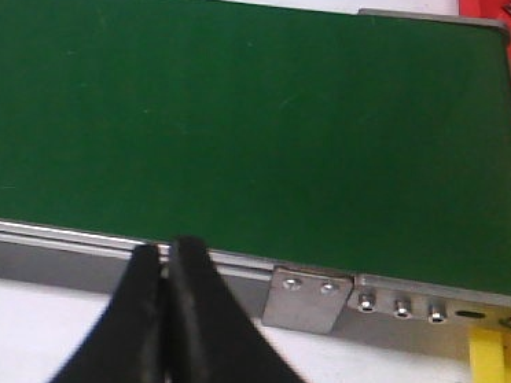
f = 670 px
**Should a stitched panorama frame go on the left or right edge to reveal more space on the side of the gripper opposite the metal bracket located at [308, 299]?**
left

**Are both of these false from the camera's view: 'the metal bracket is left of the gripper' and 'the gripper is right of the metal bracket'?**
yes

